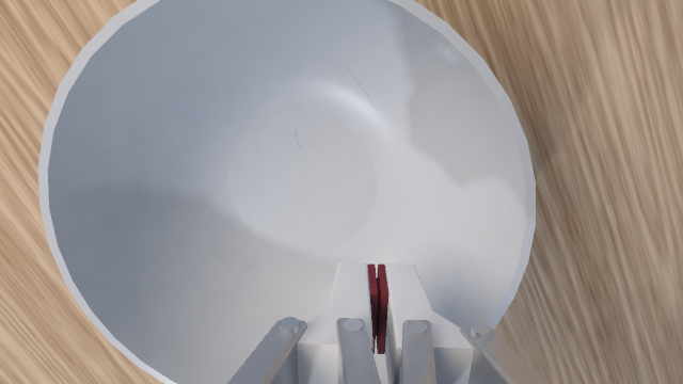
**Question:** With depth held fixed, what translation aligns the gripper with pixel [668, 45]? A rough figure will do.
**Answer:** right by 11 centimeters, up by 7 centimeters

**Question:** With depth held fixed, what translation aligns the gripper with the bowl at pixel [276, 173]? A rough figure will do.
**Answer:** left by 4 centimeters, up by 2 centimeters

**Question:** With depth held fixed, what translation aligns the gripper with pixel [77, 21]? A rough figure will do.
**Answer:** left by 11 centimeters, up by 8 centimeters

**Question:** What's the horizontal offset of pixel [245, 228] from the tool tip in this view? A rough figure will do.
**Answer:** left by 5 centimeters

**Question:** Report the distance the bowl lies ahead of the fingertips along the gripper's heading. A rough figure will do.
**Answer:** 5 centimeters

